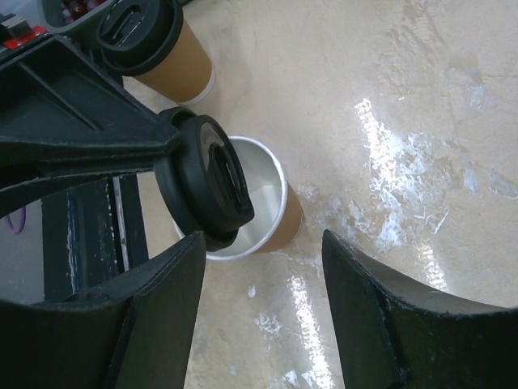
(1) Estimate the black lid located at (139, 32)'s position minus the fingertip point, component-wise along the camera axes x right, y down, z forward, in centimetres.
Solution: (-10.8, -16.3, 12.4)
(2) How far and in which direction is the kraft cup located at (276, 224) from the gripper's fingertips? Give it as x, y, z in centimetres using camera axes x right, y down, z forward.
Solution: (0.9, -0.1, 6.0)
